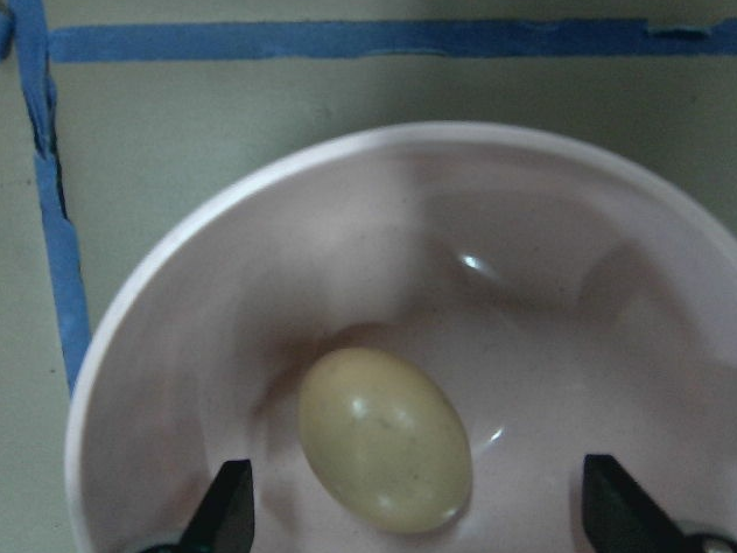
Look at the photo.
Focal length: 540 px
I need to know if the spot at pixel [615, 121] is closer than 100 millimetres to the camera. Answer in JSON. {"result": false}
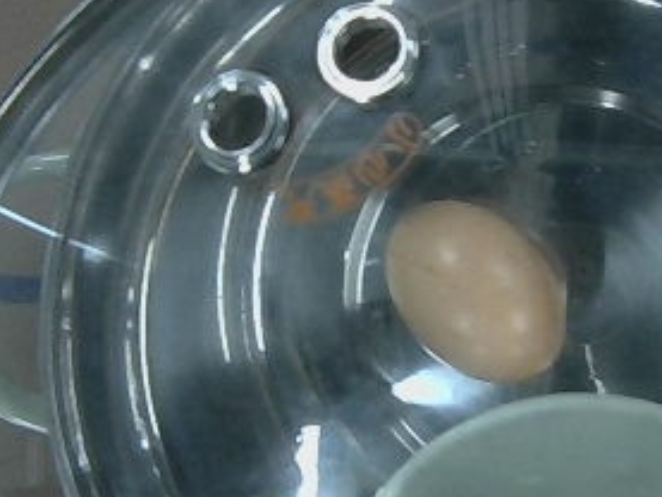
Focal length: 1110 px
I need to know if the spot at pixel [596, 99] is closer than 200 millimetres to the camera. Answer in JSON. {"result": false}
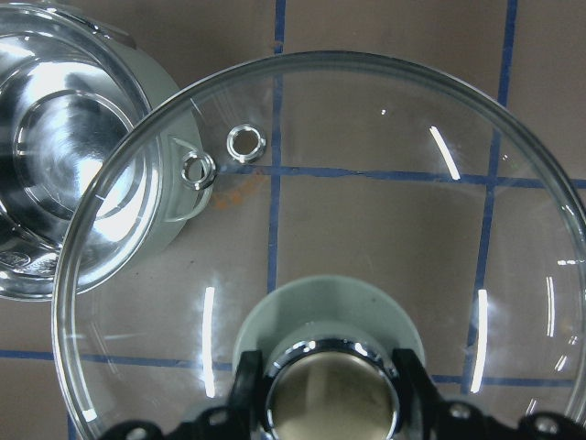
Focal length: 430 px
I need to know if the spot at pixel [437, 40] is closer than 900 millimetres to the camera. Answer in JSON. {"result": true}
